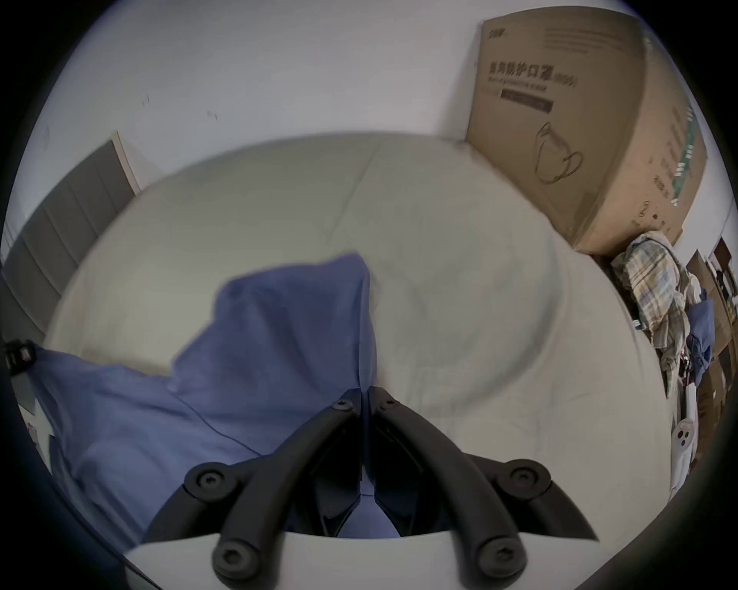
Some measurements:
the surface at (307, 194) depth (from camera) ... 303 millimeters
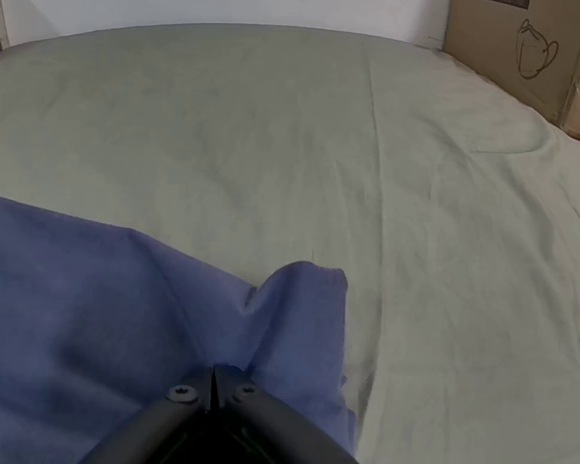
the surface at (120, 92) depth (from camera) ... 345 millimeters
